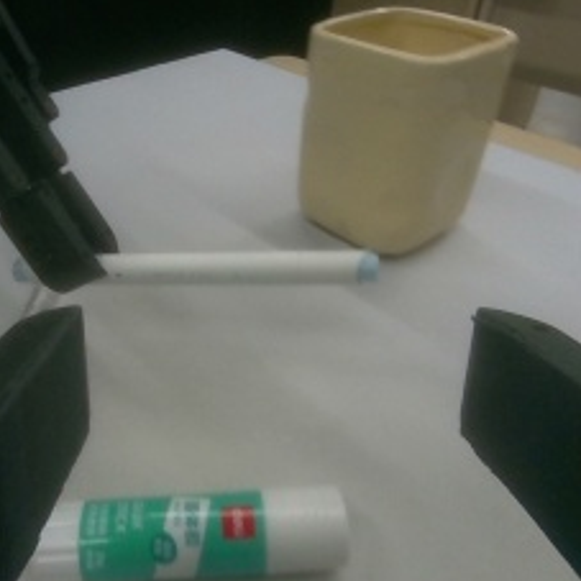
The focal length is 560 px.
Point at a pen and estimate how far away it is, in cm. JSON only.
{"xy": [234, 267], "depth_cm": 21.3}
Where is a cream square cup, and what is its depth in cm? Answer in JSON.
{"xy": [400, 121], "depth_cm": 26.3}
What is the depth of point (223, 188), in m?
0.384
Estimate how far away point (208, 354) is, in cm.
26.1
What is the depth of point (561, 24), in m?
1.451
